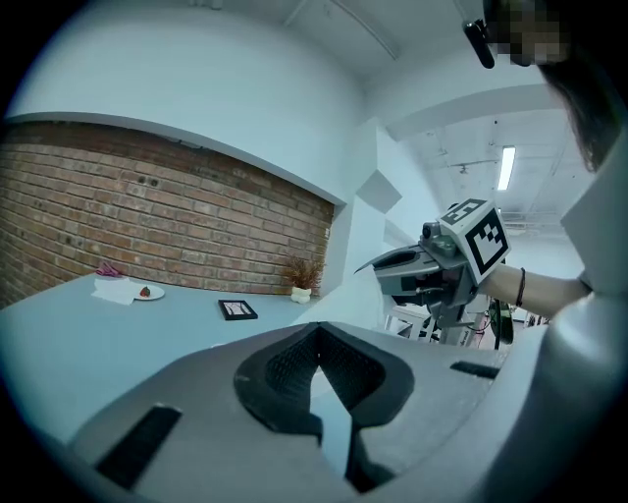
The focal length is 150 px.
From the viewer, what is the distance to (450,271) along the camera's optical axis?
0.422 feet

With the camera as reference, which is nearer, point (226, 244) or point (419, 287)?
point (419, 287)

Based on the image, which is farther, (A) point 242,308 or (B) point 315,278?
(B) point 315,278

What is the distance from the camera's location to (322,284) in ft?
3.361

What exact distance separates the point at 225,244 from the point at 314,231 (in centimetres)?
55.9

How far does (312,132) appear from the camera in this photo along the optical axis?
78.4cm

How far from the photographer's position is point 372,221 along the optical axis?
1056mm

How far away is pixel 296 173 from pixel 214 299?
2.413 ft

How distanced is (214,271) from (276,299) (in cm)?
34.8

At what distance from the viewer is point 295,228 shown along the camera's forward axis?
912 millimetres

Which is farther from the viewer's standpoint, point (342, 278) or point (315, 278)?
point (342, 278)

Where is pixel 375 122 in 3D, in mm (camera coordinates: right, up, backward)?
(463, 981, -875)

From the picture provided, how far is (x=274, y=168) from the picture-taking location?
70.1cm

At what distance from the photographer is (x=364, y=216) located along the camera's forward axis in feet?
3.296

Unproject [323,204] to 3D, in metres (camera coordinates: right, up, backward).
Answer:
(0.061, 0.326, -1.028)

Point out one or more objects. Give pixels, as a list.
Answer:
- tissue (344,293)

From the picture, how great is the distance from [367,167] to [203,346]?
1.159 metres

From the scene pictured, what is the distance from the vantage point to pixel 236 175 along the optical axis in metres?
0.683
